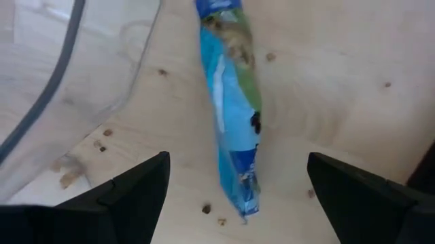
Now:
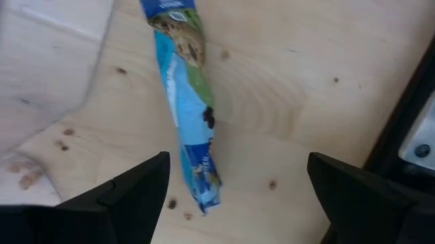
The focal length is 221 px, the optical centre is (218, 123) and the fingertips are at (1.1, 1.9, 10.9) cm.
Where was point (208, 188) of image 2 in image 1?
[251, 195]
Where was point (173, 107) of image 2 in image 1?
[220, 111]
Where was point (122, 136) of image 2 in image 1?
[161, 139]
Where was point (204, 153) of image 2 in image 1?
[251, 160]
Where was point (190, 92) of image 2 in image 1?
[239, 96]
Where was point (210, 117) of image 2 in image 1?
[257, 122]
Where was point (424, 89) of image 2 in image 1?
out of view
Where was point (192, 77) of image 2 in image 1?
[241, 81]
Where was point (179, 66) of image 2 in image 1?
[228, 68]
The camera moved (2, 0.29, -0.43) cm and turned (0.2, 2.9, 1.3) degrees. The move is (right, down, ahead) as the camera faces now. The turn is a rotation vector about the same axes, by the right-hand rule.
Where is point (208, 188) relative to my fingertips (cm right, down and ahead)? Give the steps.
Same point in image 1: (251, 195)
Lens distortion: small
Without the rotation = (251, 195) rotated by (-0.2, -2.9, -1.3) degrees = (241, 195)
Shift in x = 241 − 208 = 33 px
Pixels from centre = 241 − 218 = 23 px
Depth = (focal length × move right − pixels from centre × move ahead) / shift = (221 × 2 − 23 × (-0.43)) / 33 = (442 − (-9.89)) / 33 = 451.89 / 33 = 13.7 cm
Right of the camera = (x − centre x) × depth / focal length = (208 − 218) × 13.7 / 221 = -0.6 cm
Down from the camera = (y − centre y) × depth / focal length = (188 − 123) × 13.7 / 221 = 4.0 cm
Offset = (right, down, depth) − fingertips = (-0.6, 4.0, 13.7) − (1.1, 1.9, 10.9) = (-1.7, 2.1, 2.8) cm
If I closed now, would that point be between the fingertips? no
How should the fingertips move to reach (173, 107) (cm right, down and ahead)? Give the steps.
Same point in image 1: (220, 111)
Lens distortion: small
Without the rotation = (220, 111) rotated by (-0.2, -2.9, -1.3) degrees = (209, 112)
Shift in x = 209 − 173 = 36 px
Pixels from centre = 209 − 218 = -9 px
Depth = (focal length × move right − pixels from centre × move ahead) / shift = (221 × 2 − (-9) × (-0.43)) / 36 = (442 − 3.87) / 36 = 438.13 / 36 = 12.2 cm
Right of the camera = (x − centre x) × depth / focal length = (173 − 218) × 12.2 / 221 = -2.5 cm
Down from the camera = (y − centre y) × depth / focal length = (107 − 123) × 12.2 / 221 = -0.9 cm
Offset = (right, down, depth) − fingertips = (-2.5, -0.9, 12.2) − (1.1, 1.9, 10.9) = (-3.6, -2.8, 1.3) cm
If I closed now, would that point be between the fingertips? no
